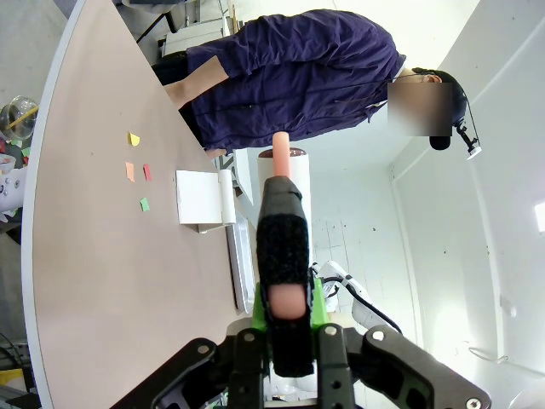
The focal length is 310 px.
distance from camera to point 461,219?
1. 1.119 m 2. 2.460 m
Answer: 2.
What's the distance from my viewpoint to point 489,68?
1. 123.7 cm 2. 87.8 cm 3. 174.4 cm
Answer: 3.
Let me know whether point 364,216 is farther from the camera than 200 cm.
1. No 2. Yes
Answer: 2.
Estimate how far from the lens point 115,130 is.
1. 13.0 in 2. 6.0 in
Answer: 1.
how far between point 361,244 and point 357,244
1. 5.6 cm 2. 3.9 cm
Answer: 1.
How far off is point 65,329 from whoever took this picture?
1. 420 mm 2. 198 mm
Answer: 2.
